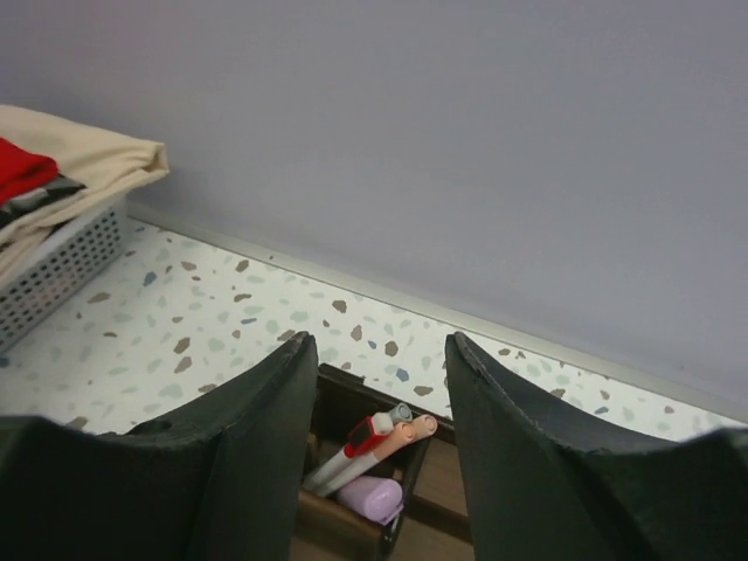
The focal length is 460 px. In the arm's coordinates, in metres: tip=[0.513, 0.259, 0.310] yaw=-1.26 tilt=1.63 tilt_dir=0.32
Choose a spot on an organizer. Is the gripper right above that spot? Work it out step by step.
Organizer: at (351, 392)
Spot straight below the gripper: (359, 500)
Offset right in the image ≈ -0.009 m
Offset up in the image ≈ 0.067 m
Image right, in the arm's axes = (cos(yaw), sin(yaw)) = (cos(-1.26), sin(-1.26)) = (0.306, -0.952)
Image up, in the arm's axes = (-sin(yaw), cos(yaw)) = (0.952, 0.306)
Move = offset right * image right + offset up * image up = -0.009 * (0.306, -0.952) + 0.067 * (0.952, 0.306) = (0.061, 0.029) m
Target = tip + move = (0.513, 0.259) + (0.061, 0.029) = (0.574, 0.288) m
Length of the move = sqrt(0.061^2 + 0.029^2) = 0.068 m
Lined up (within 0.02 m)? 0.068 >= 0.02, so no
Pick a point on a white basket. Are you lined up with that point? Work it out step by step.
White basket: at (59, 263)
Spot straight below the gripper: (359, 500)
Offset right in the image ≈ -0.296 m
Offset up in the image ≈ 0.224 m
Image right, in the arm's axes = (cos(yaw), sin(yaw)) = (cos(-1.26), sin(-1.26)) = (0.306, -0.952)
Image up, in the arm's axes = (-sin(yaw), cos(yaw)) = (0.952, 0.306)
Move = offset right * image right + offset up * image up = -0.296 * (0.306, -0.952) + 0.224 * (0.952, 0.306) = (0.123, 0.350) m
Target = tip + move = (0.513, 0.259) + (0.123, 0.350) = (0.636, 0.609) m
Length of the move = sqrt(0.123^2 + 0.350^2) = 0.371 m
Lined up (within 0.02 m)? 0.371 >= 0.02, so no
